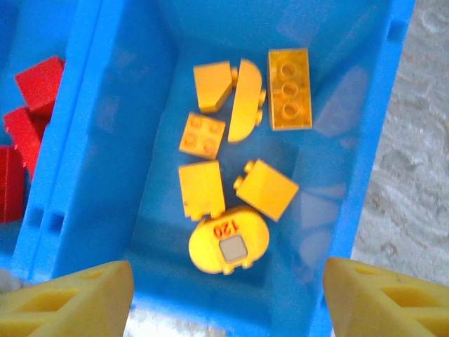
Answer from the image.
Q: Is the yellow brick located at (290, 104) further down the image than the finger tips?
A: no
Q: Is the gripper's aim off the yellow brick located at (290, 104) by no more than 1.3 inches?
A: no
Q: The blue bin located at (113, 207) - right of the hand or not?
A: no
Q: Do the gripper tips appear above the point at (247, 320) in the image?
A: yes
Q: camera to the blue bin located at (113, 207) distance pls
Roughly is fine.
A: around 8 inches
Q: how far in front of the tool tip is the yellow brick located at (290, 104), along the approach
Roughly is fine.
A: around 6 inches
